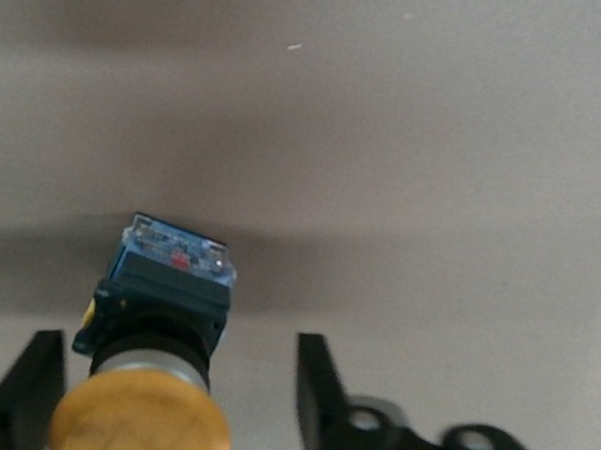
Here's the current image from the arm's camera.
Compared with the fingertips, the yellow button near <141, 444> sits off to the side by 0.006 m left.
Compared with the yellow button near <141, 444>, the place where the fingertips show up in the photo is higher.
